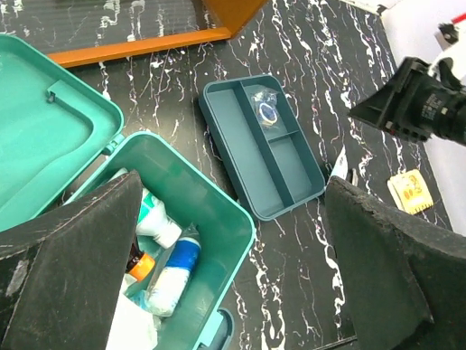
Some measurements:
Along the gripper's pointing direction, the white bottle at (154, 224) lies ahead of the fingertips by 9 cm.
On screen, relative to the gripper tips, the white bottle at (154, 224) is lower.
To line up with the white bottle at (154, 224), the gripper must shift left.
